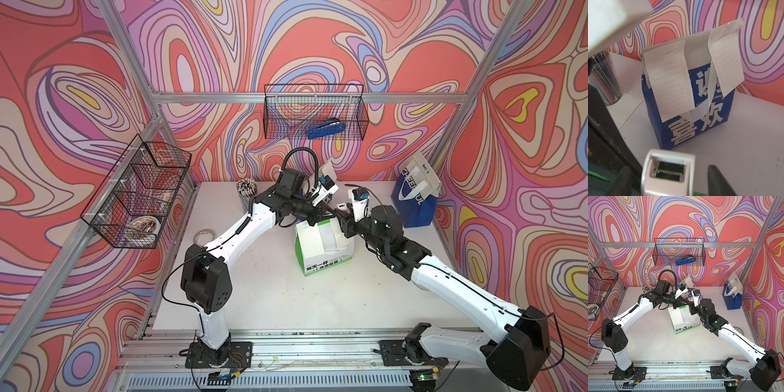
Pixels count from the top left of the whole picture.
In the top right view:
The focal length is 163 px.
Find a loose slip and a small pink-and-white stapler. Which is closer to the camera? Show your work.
Loose slip: at (628, 108), depth ~ 50.9 cm
Small pink-and-white stapler: at (667, 191), depth ~ 9.6 cm
Depths: 9.6 < 50.9
Closer to the camera: small pink-and-white stapler
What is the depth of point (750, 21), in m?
0.443
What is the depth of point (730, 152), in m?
0.406
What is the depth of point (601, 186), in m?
0.112
